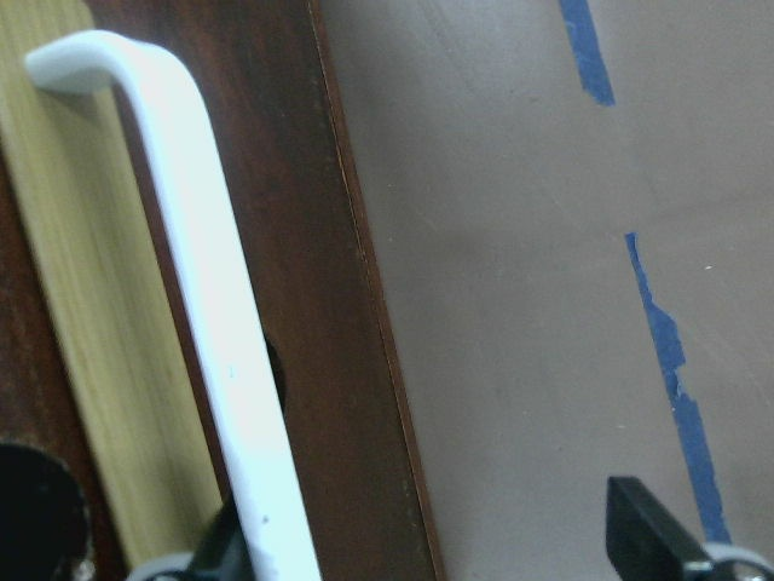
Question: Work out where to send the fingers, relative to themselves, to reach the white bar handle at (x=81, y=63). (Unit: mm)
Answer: From the current fingertip position, the white bar handle at (x=81, y=63) is reached by moving 78 mm left, 111 mm up and 29 mm back.

